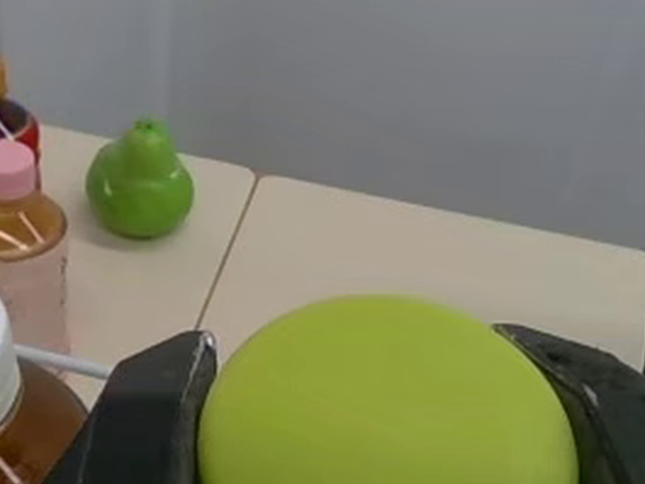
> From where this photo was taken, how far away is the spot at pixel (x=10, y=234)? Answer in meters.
0.453 m.
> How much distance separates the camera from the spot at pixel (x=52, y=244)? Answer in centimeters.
46.4 cm.
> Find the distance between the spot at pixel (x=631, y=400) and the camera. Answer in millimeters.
77 mm.
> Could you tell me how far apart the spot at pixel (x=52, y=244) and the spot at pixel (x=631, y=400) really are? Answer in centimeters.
41.8 cm.
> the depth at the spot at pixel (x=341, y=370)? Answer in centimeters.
8.1 cm.
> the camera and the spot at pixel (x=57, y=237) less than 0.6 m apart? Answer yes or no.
Yes.
